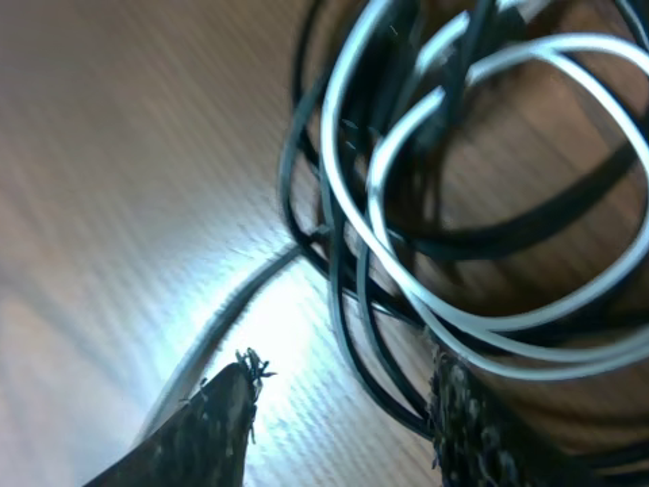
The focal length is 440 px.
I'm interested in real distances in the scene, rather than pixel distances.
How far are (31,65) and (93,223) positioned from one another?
0.08 meters

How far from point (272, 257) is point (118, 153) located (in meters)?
0.08

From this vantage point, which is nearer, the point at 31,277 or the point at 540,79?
the point at 540,79

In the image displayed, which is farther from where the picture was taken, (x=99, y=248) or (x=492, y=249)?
(x=99, y=248)

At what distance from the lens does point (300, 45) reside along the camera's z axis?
0.493 feet

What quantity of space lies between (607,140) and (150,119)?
15.7 cm

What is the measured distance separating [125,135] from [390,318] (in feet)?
0.41

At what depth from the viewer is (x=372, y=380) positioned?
0.15 metres

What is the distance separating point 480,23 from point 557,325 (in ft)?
0.29

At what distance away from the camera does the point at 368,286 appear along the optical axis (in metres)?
0.14

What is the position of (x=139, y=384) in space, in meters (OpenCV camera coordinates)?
(-0.075, 0.058, 0.179)

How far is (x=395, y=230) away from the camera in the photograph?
0.14 metres

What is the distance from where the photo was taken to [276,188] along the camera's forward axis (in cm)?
15.6

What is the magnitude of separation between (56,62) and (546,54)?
0.19 metres

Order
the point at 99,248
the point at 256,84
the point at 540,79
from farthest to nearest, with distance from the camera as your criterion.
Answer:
the point at 99,248 → the point at 256,84 → the point at 540,79

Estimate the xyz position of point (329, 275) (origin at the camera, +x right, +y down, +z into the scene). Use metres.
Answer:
(0.002, 0.011, 0.148)

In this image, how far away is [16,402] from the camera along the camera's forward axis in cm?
20.2

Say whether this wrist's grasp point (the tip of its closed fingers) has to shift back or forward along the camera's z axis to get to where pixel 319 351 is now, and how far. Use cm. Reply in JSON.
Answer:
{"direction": "forward", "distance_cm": 5.9}

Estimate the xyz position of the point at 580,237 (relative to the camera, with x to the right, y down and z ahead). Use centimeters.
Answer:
(7.5, -0.2, 12.7)

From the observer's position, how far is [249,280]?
0.529ft

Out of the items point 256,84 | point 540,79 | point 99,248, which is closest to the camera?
point 540,79

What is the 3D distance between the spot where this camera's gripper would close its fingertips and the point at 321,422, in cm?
6.7

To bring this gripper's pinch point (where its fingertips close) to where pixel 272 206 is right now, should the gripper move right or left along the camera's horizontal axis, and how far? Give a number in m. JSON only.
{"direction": "left", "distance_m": 0.020}

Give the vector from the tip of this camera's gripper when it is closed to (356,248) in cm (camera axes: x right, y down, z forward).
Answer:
(0.9, -3.3, 5.0)

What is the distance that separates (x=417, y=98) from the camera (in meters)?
0.13

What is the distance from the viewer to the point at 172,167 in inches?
6.66

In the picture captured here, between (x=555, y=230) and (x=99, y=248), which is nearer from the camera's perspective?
(x=555, y=230)
